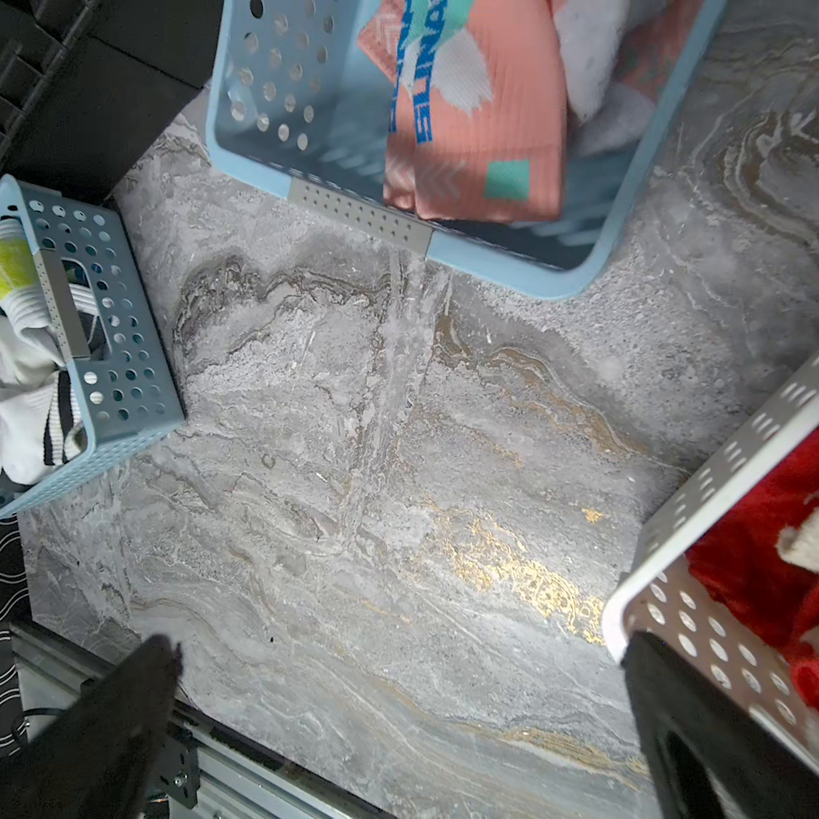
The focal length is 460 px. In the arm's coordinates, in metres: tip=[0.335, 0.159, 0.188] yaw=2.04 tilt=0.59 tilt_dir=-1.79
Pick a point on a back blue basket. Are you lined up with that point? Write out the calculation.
Back blue basket: at (123, 385)
Spot straight below the gripper: (559, 469)
Error right in the picture ≈ -0.329 m
Error up in the picture ≈ 0.034 m
Picture right, in the arm's axes = (cos(yaw), sin(yaw)) = (cos(2.04), sin(2.04)) = (-0.452, 0.892)
Picture up, in the arm's axes = (-sin(yaw), cos(yaw)) = (-0.892, -0.452)
Move = error right * picture right + error up * picture up = -0.329 * (-0.452, 0.892) + 0.034 * (-0.892, -0.452) = (0.118, -0.309) m
Goal = tip + move = (0.335, 0.159) + (0.118, -0.309) = (0.453, -0.150) m
Distance to move = sqrt(0.118^2 + (-0.309)^2) = 0.331 m
Lined up (within 0.02 m)? 0.331 >= 0.02, so no
